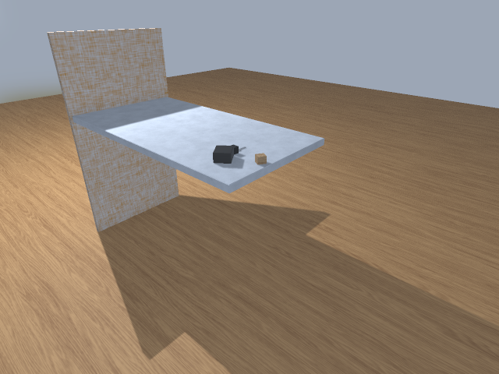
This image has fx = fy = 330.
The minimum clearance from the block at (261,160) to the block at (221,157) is 8 cm.
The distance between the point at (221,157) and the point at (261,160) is 13 cm.
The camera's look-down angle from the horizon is 28°.
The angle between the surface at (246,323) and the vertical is 90°.
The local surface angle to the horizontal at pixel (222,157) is 89°.
